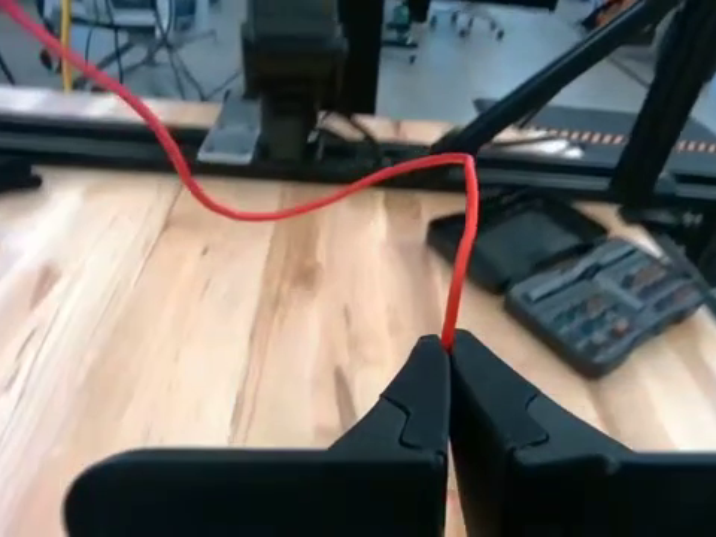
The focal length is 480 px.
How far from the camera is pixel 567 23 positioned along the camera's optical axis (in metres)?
4.889

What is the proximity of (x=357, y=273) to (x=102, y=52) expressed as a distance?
8.822ft

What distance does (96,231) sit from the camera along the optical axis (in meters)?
0.408

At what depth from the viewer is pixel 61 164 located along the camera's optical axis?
48.0 cm

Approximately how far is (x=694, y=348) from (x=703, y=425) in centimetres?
7.5

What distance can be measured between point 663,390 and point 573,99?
314.9 centimetres

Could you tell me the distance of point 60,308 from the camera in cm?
33.9

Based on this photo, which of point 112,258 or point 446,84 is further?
point 446,84

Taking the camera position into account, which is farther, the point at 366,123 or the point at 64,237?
the point at 366,123

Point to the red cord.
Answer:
(285,212)

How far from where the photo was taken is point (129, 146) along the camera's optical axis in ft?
1.620

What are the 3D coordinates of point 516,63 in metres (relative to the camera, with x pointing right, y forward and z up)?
(1.207, 3.574, 1.553)

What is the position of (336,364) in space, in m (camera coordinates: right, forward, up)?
(-0.013, 0.315, -0.062)

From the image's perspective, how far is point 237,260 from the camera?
0.390 m

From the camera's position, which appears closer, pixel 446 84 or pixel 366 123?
pixel 366 123

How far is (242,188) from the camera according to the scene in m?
0.471

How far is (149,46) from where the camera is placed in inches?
84.63

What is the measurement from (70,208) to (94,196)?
0.90 inches
